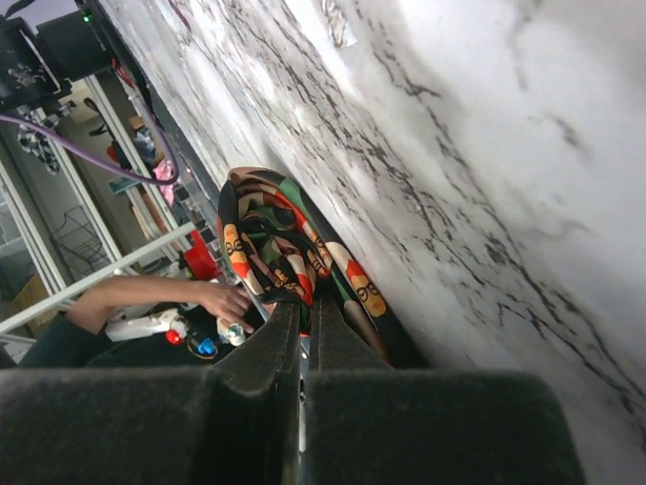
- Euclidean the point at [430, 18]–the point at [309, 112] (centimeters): 4.6
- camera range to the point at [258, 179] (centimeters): 13.3
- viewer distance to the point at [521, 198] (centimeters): 4.8
